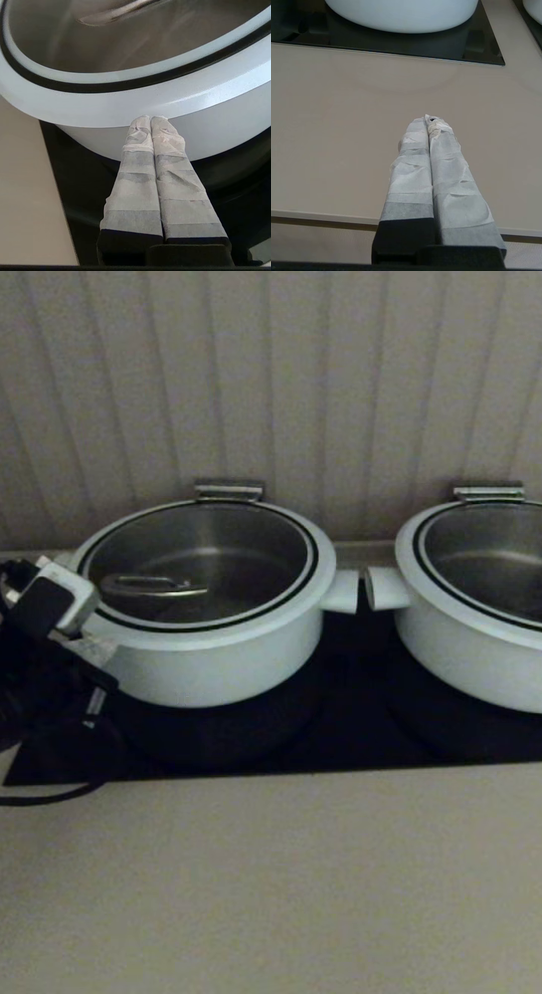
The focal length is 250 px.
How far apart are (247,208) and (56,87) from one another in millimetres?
181

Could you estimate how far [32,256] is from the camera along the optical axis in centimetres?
25.3

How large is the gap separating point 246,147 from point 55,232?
21.1cm

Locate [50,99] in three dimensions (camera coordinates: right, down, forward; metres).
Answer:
(-0.057, -0.024, 0.163)

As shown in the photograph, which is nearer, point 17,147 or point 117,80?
point 117,80

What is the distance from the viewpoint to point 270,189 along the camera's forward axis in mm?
209

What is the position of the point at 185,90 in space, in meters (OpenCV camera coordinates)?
(0.028, -0.025, 0.137)

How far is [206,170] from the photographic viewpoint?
232mm

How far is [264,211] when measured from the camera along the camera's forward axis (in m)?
0.20

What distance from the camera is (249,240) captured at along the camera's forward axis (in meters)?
0.20

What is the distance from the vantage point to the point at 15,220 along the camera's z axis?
27.8cm

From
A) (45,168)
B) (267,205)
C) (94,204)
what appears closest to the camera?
(267,205)

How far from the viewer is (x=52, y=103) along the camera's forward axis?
6.40 inches

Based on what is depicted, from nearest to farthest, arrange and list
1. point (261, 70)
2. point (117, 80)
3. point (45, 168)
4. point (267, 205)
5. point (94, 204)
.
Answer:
1. point (261, 70)
2. point (117, 80)
3. point (267, 205)
4. point (94, 204)
5. point (45, 168)

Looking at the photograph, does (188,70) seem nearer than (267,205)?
Yes

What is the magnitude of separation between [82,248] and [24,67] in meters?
0.17

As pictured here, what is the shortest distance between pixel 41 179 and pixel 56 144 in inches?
1.81

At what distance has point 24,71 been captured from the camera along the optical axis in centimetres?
18.2

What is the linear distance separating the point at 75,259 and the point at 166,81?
19.5 cm

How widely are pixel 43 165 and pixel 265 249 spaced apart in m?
0.25

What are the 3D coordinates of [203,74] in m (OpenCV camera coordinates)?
(0.037, -0.033, 0.137)

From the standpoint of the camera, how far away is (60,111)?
16.0cm

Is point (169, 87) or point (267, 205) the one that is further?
point (267, 205)
